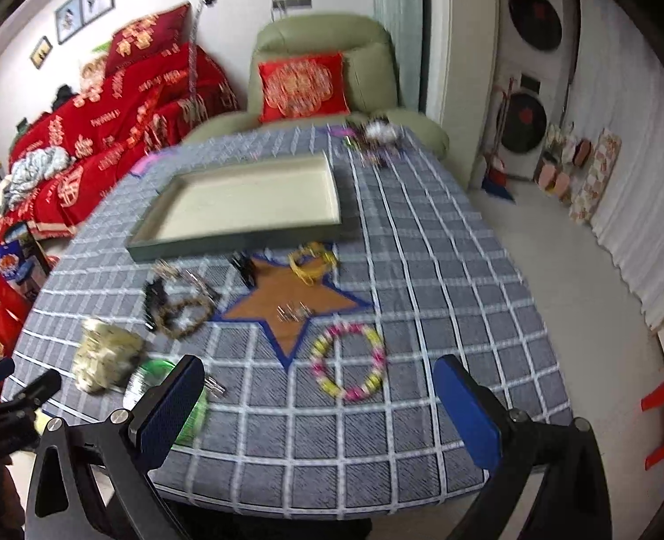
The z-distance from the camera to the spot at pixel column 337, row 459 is 169 mm.
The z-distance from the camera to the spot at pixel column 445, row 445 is 171 mm.
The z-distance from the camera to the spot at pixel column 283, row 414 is 193 mm.
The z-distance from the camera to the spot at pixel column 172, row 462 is 154 mm.
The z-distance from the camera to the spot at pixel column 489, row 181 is 1450 mm.
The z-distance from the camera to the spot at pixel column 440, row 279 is 289 mm.
